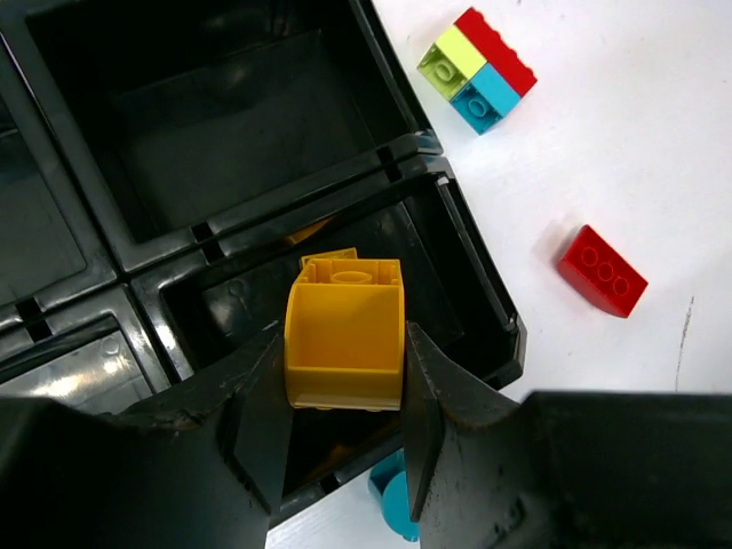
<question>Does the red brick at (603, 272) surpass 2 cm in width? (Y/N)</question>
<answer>Y</answer>
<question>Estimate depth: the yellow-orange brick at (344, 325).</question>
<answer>13.6 cm</answer>
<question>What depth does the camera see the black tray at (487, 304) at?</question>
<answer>26.1 cm</answer>
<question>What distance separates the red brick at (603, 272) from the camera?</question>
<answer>30.2 cm</answer>
